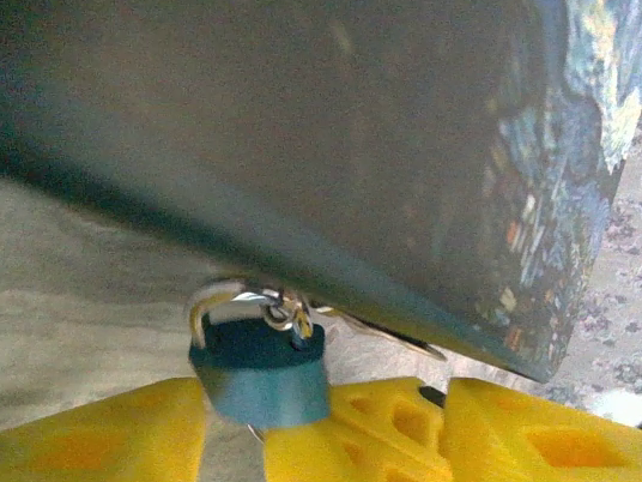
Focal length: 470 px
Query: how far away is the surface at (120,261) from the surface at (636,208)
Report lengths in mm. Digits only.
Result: 617
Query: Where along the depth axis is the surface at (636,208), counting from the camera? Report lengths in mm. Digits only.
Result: 553
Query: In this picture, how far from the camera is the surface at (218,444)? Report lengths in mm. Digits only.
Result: 139
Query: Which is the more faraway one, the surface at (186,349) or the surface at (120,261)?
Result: surface at (186,349)
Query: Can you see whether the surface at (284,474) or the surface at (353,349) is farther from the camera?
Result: surface at (353,349)
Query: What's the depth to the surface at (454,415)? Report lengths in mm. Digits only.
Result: 86
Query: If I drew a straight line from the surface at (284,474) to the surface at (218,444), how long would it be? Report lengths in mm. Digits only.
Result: 41
